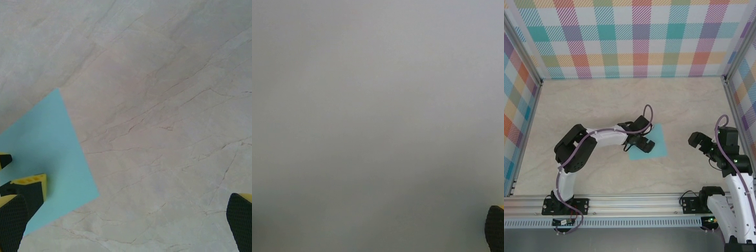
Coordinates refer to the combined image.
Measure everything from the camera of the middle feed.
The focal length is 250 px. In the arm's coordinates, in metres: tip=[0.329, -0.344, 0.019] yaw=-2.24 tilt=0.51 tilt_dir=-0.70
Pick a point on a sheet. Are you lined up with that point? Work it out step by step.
Sheet: pixel (362, 97)
Going straight down, the gripper lands at: (360, 219)
Gap right in the image ~ 0.001 m
Gap up in the image ~ 0.044 m
Image right, in the arm's axes = (cos(yaw), sin(yaw)) = (cos(-2.24), sin(-2.24)) = (-0.620, -0.784)
Image up, in the arm's axes = (-sin(yaw), cos(yaw)) = (0.784, -0.620)
Move = gap right * image right + gap up * image up = 0.001 * (-0.620, -0.784) + 0.044 * (0.784, -0.620) = (0.034, -0.028) m
Goal = tip + move = (0.329, -0.344) + (0.034, -0.028) = (0.363, -0.372) m
Distance to move = sqrt(0.034**2 + (-0.028)**2) = 0.044 m
Lined up (within 0.02 m)? 0.044 >= 0.02, so no
